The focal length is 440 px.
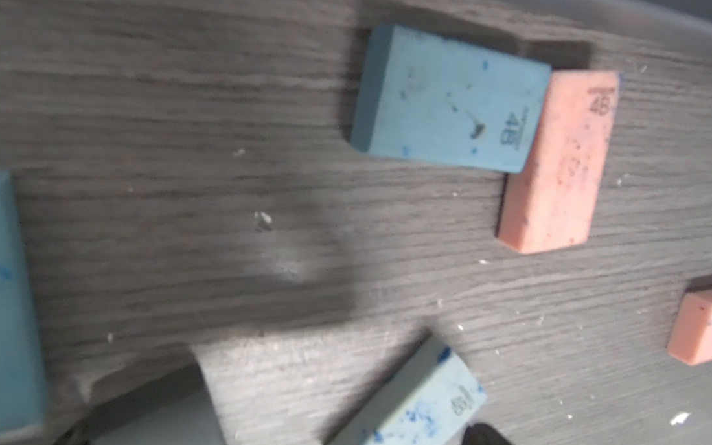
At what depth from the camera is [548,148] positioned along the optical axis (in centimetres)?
11.7

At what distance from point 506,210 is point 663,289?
0.311 feet

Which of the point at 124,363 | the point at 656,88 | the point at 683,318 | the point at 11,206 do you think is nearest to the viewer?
the point at 11,206

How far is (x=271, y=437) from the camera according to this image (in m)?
0.112

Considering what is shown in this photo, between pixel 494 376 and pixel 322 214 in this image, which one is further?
pixel 494 376

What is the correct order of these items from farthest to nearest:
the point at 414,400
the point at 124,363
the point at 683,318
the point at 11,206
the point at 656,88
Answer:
the point at 683,318
the point at 656,88
the point at 414,400
the point at 124,363
the point at 11,206

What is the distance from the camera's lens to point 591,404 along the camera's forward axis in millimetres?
186

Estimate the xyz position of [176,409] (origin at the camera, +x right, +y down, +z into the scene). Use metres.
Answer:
(-0.039, 0.038, 0.089)

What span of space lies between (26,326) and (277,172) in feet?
0.179

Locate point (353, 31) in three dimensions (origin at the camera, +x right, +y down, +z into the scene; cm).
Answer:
(-0.1, -3.7, 9.0)

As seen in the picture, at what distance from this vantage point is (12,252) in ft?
0.206

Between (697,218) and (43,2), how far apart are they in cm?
20.9

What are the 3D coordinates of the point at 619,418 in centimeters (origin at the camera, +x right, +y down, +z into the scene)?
(10.1, 7.3, 20.1)

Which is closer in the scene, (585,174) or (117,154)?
(117,154)

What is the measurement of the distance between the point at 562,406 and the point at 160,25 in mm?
177

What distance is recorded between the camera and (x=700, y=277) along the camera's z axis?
0.645 feet

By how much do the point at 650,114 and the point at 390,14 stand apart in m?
0.096

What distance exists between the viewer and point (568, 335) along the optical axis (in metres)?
0.164

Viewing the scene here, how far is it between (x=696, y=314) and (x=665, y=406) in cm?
4.9

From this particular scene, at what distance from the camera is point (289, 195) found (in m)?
0.094

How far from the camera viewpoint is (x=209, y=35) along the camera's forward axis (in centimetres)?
7.5

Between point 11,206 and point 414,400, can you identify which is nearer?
point 11,206

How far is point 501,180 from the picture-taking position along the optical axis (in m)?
0.127
